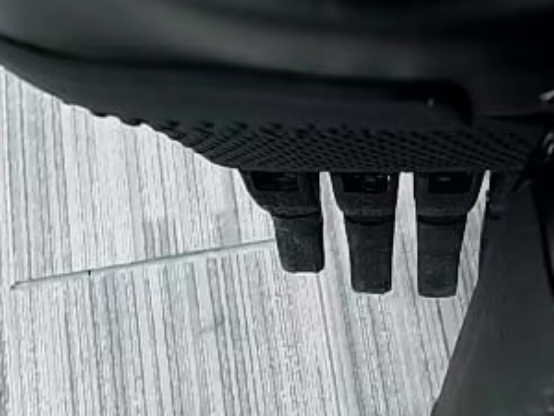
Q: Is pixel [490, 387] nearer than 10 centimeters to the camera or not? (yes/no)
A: yes
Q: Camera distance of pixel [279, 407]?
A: 57.9 centimeters.
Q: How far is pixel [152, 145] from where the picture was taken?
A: Close to 70.7 centimeters.
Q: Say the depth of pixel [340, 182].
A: Somewhere near 12.6 centimeters.
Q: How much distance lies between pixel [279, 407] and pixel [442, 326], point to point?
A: 18.9 centimeters
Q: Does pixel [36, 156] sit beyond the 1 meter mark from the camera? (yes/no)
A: no
